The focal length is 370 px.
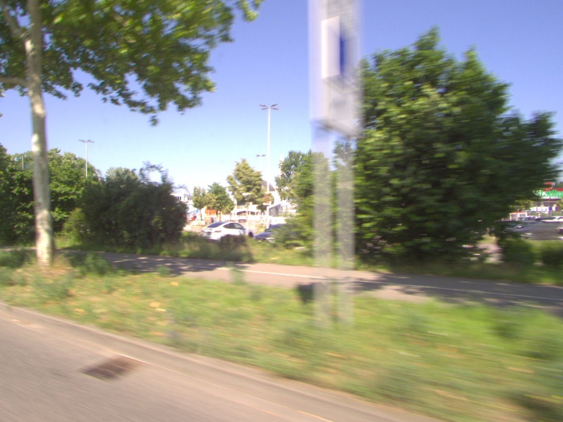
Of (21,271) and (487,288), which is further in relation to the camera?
(21,271)

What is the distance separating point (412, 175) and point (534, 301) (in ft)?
14.4

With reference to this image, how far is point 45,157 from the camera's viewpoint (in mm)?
8966

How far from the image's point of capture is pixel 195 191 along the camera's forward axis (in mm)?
49091

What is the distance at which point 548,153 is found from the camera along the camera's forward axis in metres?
9.60

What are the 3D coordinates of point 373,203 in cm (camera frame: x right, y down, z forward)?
(259, -20, 1061)

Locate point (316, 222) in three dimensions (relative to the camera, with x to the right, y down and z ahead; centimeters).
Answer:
(126, 42, 1361)

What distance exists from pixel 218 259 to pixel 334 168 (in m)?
5.32

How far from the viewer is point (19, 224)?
2203 cm

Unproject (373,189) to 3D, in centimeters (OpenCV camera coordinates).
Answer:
(262, -58, 1074)

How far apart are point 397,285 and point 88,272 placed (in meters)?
7.41

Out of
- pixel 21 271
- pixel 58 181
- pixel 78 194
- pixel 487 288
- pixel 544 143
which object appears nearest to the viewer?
pixel 487 288

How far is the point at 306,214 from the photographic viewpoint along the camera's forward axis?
12.8 m

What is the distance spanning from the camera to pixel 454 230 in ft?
32.2

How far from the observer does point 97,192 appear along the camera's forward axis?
18298 mm

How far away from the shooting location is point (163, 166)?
18.3m

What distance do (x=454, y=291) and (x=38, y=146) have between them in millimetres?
10226

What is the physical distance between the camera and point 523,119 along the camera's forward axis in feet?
33.1

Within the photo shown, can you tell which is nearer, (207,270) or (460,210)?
(460,210)

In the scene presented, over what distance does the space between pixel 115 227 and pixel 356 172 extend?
13.8 metres

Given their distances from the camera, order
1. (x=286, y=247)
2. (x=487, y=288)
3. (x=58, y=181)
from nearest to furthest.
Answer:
(x=487, y=288)
(x=286, y=247)
(x=58, y=181)

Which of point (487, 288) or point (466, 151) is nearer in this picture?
point (487, 288)

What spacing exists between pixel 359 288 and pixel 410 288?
40.9 inches
